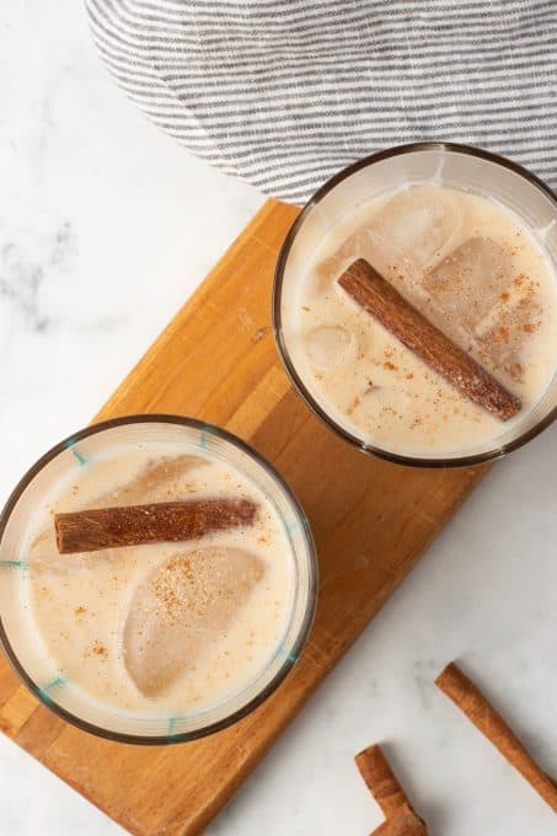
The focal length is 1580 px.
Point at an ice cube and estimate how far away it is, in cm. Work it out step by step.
Pixel: (185, 612)
Endpoints: (130, 676), (240, 550)
Span in pixels = √((240 − 130)² + (676 − 550)²) = 167 px
Actual span ≈ 4.8 cm
Distance = focal length × actual span / span in pixels = 1580 × 4.8 / 167 = 45.4 cm
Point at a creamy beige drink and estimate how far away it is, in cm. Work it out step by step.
Pixel: (158, 587)
Endpoints: (64, 476), (244, 687)
Span in pixels = √((244 − 64)² + (687 − 476)²) = 277 px
Actual span ≈ 8.1 cm
Distance = focal length × actual span / span in pixels = 1580 × 8.1 / 277 = 46.2 cm
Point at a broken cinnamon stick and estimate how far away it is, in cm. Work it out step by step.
Pixel: (148, 523)
Endpoints: (57, 535), (256, 508)
Span in pixels = √((256 − 57)² + (535 − 508)²) = 201 px
Actual span ≈ 5.8 cm
Distance = focal length × actual span / span in pixels = 1580 × 5.8 / 201 = 45.6 cm
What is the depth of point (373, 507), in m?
0.488
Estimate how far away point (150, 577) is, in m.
0.457
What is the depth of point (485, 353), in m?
0.458
